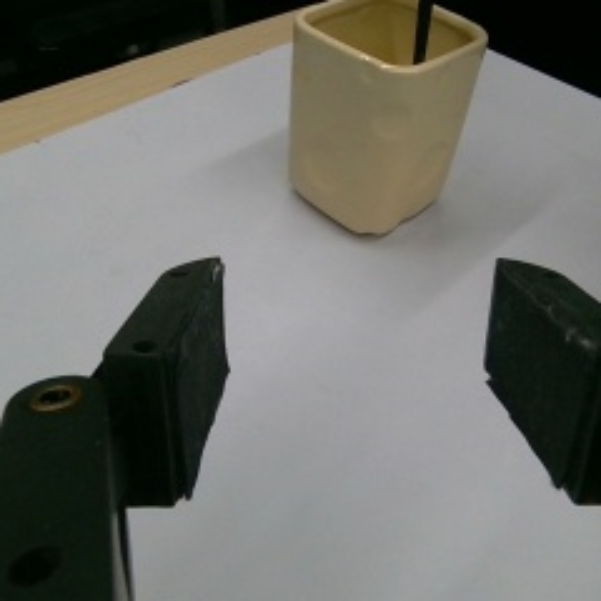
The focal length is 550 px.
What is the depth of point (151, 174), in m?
0.360
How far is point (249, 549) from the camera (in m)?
0.213
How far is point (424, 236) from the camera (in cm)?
33.9
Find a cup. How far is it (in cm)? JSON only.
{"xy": [376, 106], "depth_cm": 26.4}
